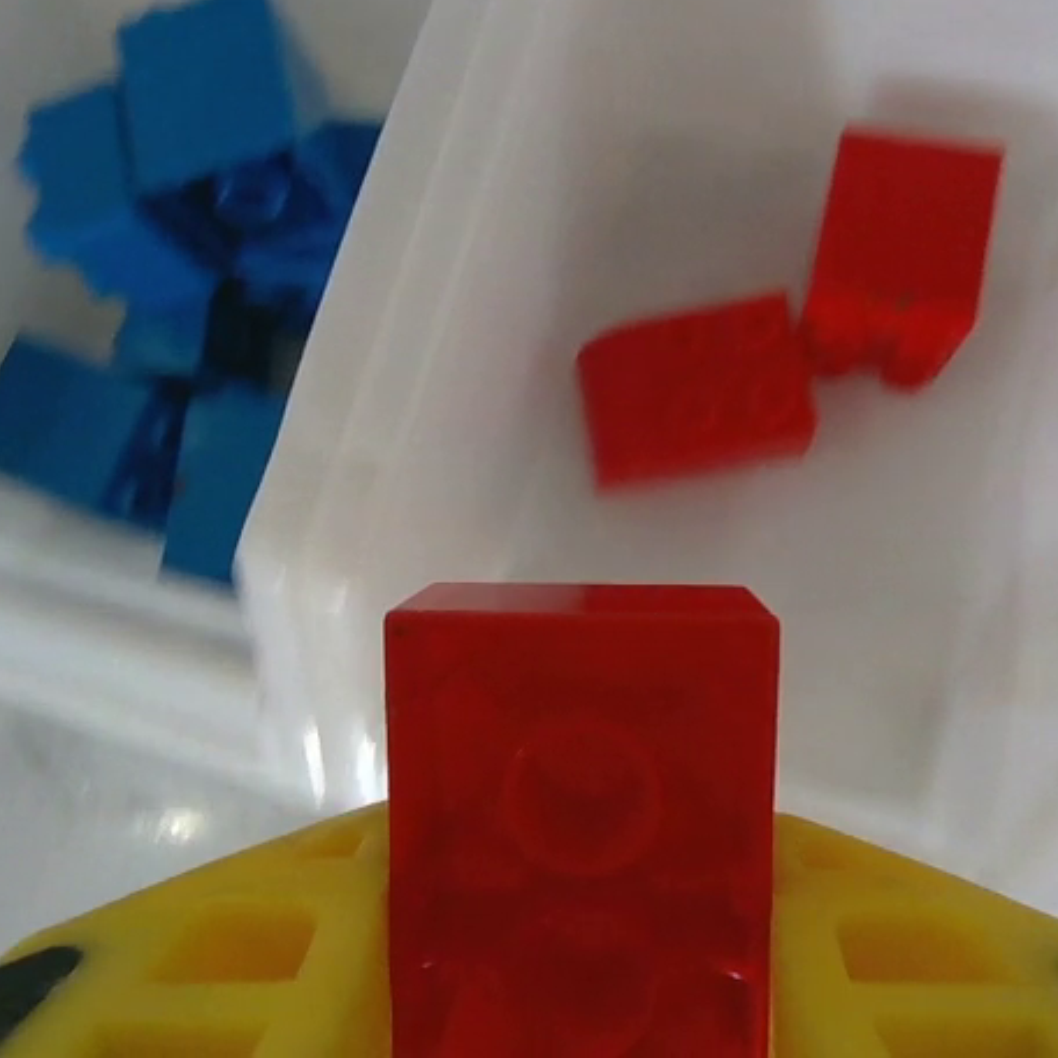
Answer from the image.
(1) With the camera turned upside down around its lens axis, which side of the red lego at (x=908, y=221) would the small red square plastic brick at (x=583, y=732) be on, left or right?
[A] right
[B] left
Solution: A
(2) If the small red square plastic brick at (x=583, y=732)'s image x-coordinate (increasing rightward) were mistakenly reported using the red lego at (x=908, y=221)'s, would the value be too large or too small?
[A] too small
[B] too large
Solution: B
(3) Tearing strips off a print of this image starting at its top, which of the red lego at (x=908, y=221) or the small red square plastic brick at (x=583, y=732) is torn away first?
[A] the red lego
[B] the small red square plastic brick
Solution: A
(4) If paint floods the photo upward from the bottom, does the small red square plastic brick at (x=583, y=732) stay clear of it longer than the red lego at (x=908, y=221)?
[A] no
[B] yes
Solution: A
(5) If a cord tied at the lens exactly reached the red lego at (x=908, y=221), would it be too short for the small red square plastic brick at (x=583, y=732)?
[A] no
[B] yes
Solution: A
